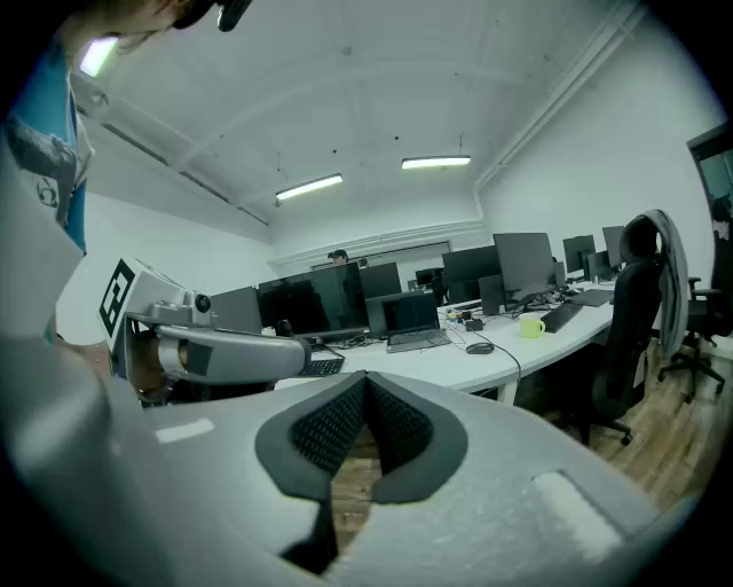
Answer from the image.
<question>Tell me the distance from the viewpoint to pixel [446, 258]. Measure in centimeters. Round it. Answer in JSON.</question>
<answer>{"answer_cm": 113}</answer>
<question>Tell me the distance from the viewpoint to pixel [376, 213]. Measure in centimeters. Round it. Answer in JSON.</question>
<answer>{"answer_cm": 351}</answer>
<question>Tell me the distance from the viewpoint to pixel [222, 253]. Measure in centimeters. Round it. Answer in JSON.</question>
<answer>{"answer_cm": 252}</answer>
